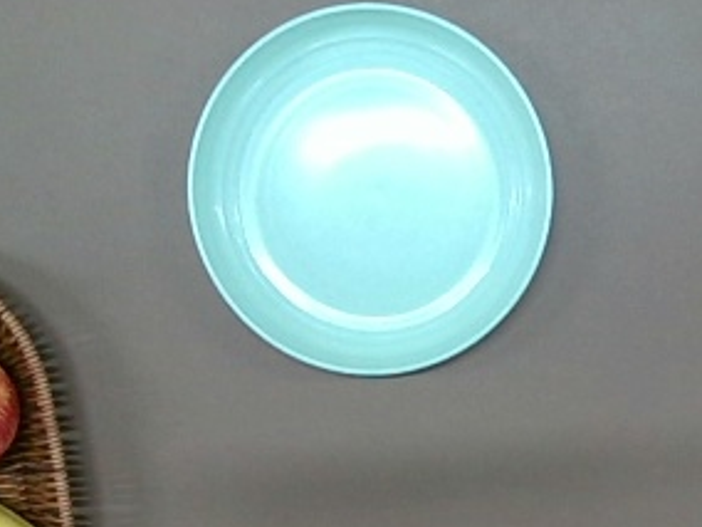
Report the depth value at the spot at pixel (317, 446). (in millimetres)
The camera is 559 millimetres from the spot at pixel (317, 446).
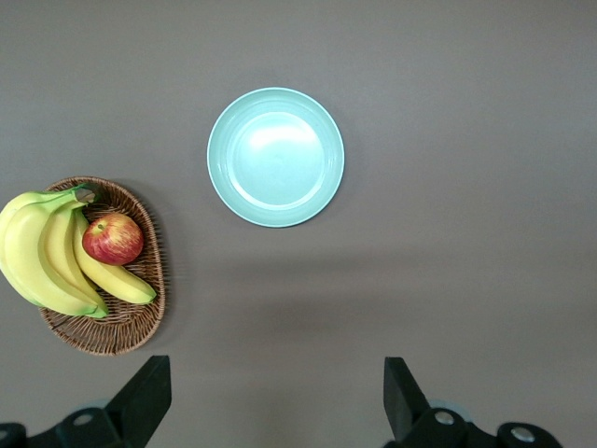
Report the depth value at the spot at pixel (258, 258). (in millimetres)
The camera is 565 millimetres from the spot at pixel (258, 258).
